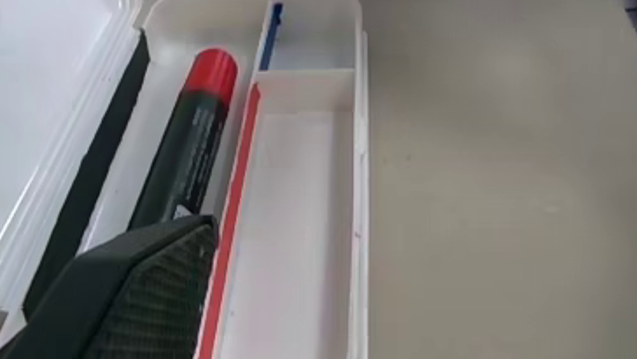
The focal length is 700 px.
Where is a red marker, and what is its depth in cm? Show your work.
Position in the image: (174, 188)
Opposite edges: (165, 134), (215, 153)
Size in the image = √((215 - 165)² + (153 - 134)²) = 53 px
True size ≈ 1.6 cm
Distance = focal length · true size / size in the image = 700 · 1.6 / 53 = 21.1 cm
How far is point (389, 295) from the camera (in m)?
0.19
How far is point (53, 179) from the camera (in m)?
0.20
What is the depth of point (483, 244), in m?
0.20
